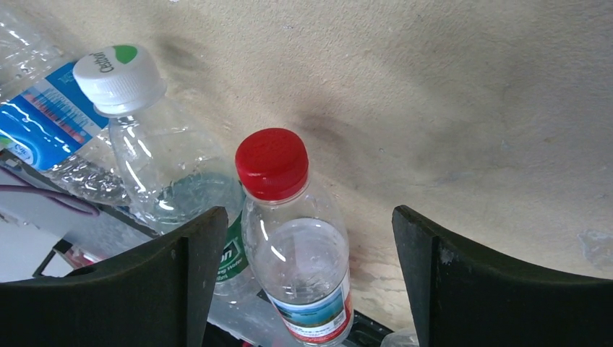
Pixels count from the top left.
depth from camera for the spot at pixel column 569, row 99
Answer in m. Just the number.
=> 0.106
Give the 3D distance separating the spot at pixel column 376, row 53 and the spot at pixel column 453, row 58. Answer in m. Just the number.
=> 0.028
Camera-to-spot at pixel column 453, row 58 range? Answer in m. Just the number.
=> 0.111
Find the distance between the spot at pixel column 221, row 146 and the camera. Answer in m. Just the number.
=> 0.207
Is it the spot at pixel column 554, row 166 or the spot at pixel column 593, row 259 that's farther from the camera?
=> spot at pixel column 593, row 259
